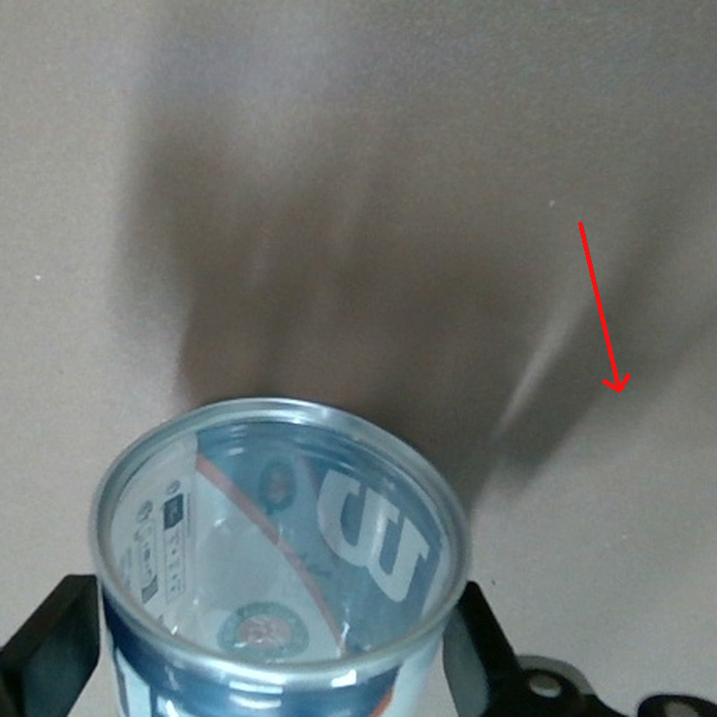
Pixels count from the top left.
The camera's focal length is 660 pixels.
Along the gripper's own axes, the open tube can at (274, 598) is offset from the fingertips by 0.0 in to the right, 0.1 in up and 0.3 in forward.
